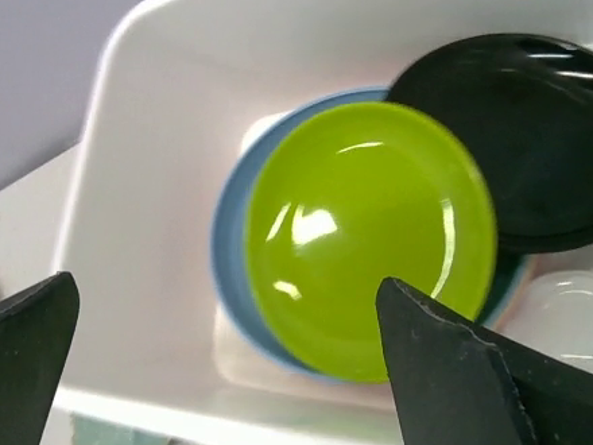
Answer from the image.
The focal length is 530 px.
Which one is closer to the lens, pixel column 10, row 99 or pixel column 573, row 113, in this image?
pixel column 573, row 113

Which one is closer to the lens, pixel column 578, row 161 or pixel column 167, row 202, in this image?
pixel column 578, row 161

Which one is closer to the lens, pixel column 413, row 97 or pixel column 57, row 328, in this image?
pixel column 57, row 328

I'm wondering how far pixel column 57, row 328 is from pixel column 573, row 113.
28.7 centimetres

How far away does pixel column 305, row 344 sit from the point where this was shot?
29.9 centimetres

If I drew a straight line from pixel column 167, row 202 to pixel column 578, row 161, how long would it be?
27.2 centimetres

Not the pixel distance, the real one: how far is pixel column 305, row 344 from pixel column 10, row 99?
50.9 centimetres

